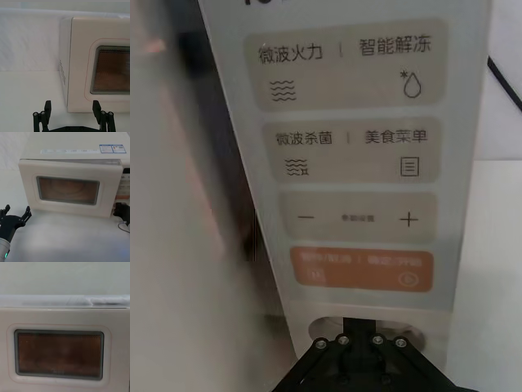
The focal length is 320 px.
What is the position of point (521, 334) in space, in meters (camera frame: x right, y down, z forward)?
(0.124, 0.088, 0.196)

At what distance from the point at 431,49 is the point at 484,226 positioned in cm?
24.2

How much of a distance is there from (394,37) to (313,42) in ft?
0.074

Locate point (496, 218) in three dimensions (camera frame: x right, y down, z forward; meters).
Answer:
(0.161, 0.021, 0.295)

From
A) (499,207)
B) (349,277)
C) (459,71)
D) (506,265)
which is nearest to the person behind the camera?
(459,71)

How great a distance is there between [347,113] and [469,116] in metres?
0.036

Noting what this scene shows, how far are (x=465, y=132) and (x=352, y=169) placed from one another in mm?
37

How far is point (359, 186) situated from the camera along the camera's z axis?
11.2 cm

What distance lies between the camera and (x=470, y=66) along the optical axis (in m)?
0.086

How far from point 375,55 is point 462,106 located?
2.9 cm

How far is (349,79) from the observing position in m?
0.094

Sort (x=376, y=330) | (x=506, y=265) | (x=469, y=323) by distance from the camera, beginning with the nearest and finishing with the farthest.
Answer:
1. (x=376, y=330)
2. (x=469, y=323)
3. (x=506, y=265)

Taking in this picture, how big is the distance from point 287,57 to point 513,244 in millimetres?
252

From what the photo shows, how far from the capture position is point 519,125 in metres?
0.365

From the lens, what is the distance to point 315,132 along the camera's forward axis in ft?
0.346

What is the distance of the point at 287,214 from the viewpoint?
4.96 inches

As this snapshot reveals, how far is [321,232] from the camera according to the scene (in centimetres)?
12.7

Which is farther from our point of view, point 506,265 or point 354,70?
point 506,265

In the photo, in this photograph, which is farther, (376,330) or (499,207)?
(499,207)

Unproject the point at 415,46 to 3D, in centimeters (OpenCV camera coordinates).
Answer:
(2.4, -4.1, 8.6)

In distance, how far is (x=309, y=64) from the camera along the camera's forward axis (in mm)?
95

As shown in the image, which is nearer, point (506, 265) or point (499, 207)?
point (506, 265)

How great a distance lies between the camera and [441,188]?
0.350 ft
